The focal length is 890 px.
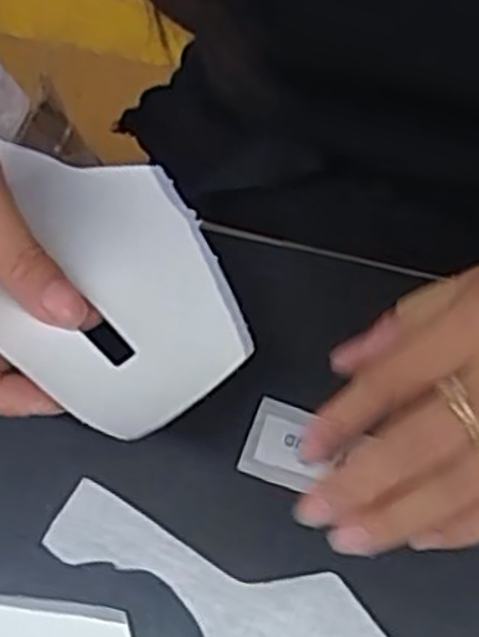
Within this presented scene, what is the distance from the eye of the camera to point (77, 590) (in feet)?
1.093

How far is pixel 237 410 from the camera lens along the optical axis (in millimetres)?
364

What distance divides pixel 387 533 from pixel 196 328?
0.347 ft

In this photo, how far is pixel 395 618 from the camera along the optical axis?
0.312m

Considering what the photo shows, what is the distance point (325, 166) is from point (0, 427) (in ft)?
0.609

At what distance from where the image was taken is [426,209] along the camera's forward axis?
408 mm

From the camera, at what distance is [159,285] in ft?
1.125

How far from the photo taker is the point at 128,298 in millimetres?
338

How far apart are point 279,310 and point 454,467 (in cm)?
12.6

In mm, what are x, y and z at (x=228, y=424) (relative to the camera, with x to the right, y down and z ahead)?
(-4, 44, 361)

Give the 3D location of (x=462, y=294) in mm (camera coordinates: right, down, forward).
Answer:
(73, -8, 288)

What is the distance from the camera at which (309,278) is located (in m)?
0.379

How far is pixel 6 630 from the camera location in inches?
12.87

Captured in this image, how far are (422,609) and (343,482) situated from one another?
0.215 feet

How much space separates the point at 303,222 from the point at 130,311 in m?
0.120

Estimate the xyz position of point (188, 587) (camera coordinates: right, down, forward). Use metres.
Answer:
(-0.019, 0.102, 0.329)

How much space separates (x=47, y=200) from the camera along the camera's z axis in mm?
364
